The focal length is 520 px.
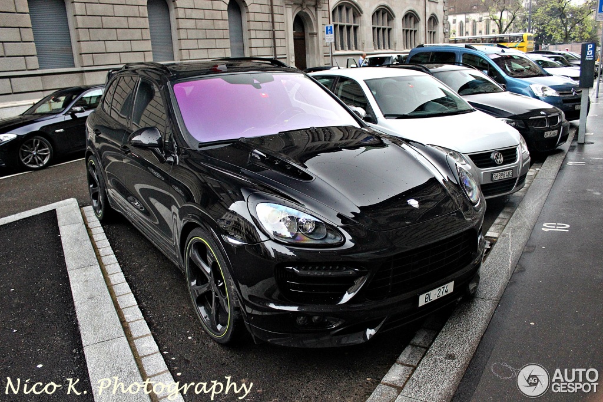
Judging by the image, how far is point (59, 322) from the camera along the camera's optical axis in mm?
3781

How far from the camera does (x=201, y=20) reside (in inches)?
874

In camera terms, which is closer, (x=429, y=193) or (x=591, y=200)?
(x=429, y=193)

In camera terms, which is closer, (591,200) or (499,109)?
(591,200)

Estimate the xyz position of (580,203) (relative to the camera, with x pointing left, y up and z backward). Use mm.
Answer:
(-3293, -24, -6168)

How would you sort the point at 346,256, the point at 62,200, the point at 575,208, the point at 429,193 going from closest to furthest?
the point at 346,256
the point at 429,193
the point at 575,208
the point at 62,200

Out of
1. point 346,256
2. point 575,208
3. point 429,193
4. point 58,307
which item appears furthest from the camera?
point 575,208

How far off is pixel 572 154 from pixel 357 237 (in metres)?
7.57

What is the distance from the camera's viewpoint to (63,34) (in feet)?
59.3

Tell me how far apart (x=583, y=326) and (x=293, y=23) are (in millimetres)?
27236

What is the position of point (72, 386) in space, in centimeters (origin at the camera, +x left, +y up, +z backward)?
(131, -106, -300)

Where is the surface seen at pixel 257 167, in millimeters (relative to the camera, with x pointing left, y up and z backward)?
(278, 211, -3316)

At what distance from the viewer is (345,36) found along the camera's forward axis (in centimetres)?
3266

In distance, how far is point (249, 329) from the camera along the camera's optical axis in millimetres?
2977

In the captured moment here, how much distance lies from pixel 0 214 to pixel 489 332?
20.6ft

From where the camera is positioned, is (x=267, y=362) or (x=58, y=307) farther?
(x=58, y=307)

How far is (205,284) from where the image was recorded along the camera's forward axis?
3420mm

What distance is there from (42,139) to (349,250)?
922cm

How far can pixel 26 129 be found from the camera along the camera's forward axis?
32.8ft

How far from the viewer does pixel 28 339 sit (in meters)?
3.55

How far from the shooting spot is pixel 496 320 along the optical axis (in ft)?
11.6

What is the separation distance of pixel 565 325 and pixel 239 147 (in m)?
2.49

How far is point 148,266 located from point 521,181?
4292 millimetres
